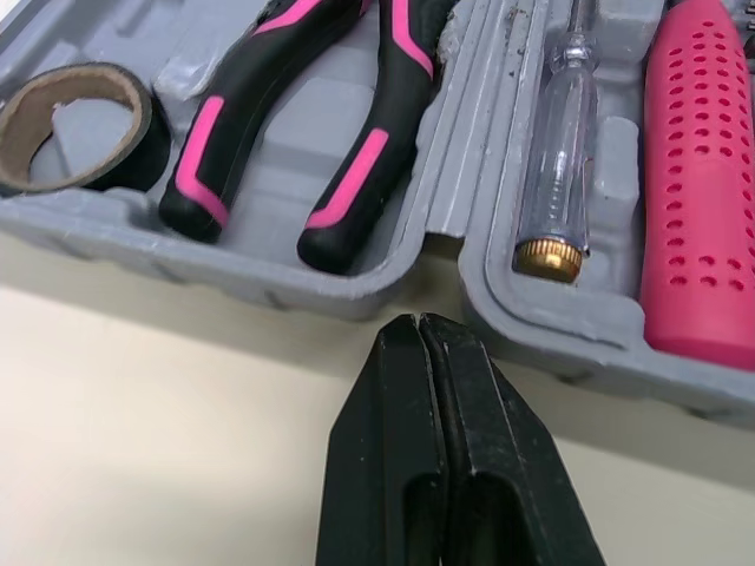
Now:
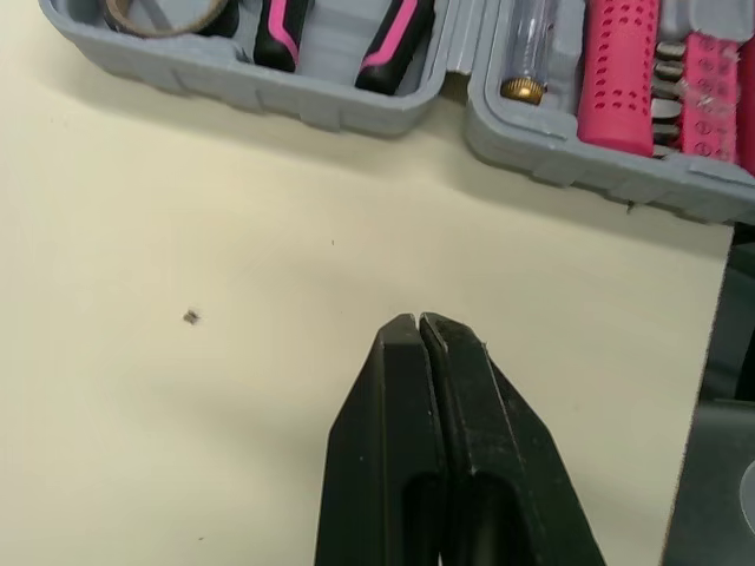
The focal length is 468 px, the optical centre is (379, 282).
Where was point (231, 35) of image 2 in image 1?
[151, 183]
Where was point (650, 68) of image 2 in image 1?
[753, 221]
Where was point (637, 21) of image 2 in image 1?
[724, 151]
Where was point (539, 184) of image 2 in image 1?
[586, 395]
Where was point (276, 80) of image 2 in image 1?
[166, 254]
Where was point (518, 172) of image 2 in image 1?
[550, 375]
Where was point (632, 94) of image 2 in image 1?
[733, 264]
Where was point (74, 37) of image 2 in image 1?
out of view
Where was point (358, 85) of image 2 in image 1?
[299, 253]
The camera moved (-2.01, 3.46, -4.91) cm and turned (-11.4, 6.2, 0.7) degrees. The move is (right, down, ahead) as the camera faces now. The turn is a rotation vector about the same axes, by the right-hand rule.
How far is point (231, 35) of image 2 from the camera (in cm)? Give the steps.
In image 1: (151, 183)
Lens distortion: small
With the camera's turn undone = (151, 183) rotated by (11.4, -6.2, -0.7) degrees = (64, 73)
Shift in x = 64 − 231 = -167 px
Pixels from centre = 64 − 379 = -315 px
Depth = (focal length × move right − pixels from centre × move ahead) / shift = (468 × (-2.01) − (-315) × (-4.91)) / (-167) = (-940.68 − 1546.65) / (-167) = -2487.33 / (-167) = 14.9 cm
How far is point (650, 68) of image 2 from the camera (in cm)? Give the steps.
In image 1: (753, 221)
Lens distortion: small
With the camera's turn undone = (753, 221) rotated by (11.4, -6.2, -0.7) degrees = (690, 127)
Shift in y = 127 − 68 = 59 px
Pixels from centre = 127 − 282 = -155 px
Depth = (focal length × move down − pixels from centre × move ahead) / shift = (468 × 3.46 − (-155) × (-4.91)) / 59 = (1619.28 − 761.05) / 59 = 858.23 / 59 = 14.5 cm
